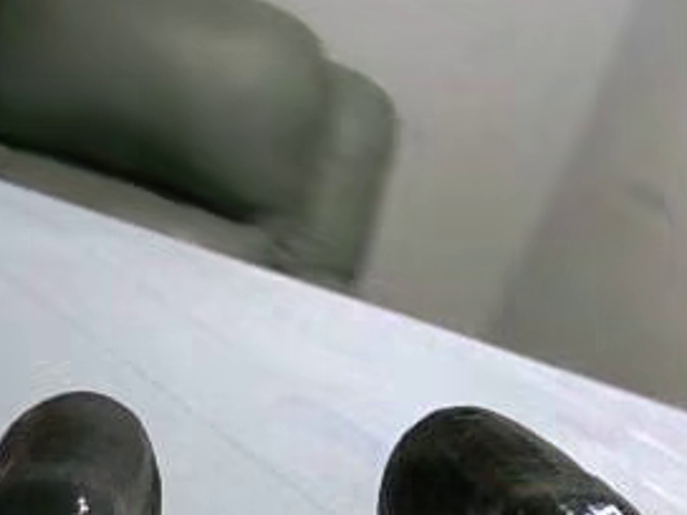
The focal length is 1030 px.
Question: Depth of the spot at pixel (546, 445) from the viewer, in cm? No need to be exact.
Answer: That's 9 cm.

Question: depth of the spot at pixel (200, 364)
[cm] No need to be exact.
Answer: I'd say 55 cm.

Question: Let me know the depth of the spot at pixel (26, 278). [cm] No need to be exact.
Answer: Approximately 58 cm.

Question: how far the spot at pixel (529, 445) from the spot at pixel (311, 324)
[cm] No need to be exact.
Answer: Approximately 65 cm.

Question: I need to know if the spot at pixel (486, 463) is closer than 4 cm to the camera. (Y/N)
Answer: N

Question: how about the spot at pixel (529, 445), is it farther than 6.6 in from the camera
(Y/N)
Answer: N

